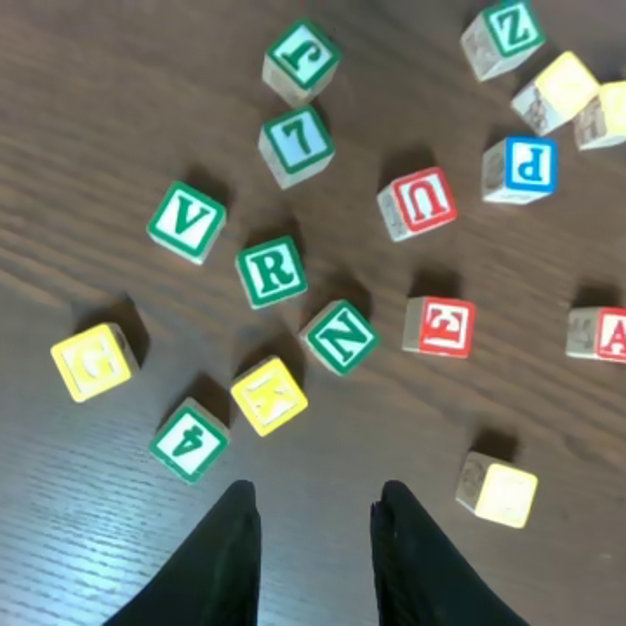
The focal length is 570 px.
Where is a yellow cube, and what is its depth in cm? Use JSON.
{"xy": [266, 392], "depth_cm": 29.0}
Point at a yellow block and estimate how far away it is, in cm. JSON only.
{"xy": [506, 496], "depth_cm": 30.7}
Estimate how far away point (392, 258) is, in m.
0.33
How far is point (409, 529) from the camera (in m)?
0.07
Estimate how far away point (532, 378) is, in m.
0.34
